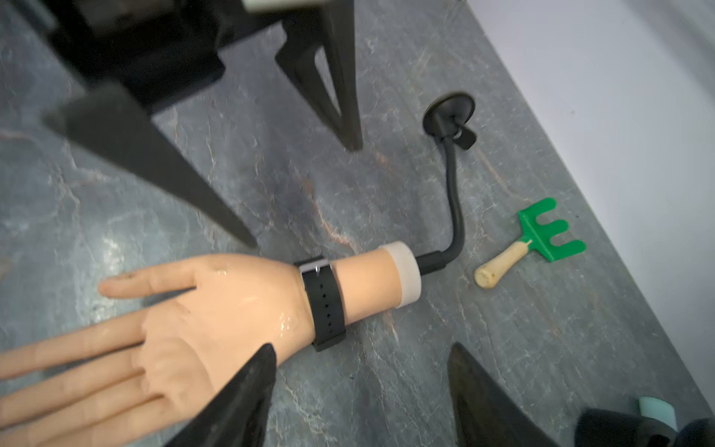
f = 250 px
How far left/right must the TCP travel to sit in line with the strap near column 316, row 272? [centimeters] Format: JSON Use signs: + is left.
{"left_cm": 3.1}
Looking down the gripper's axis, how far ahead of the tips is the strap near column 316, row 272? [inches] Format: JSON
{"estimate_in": 3.0}
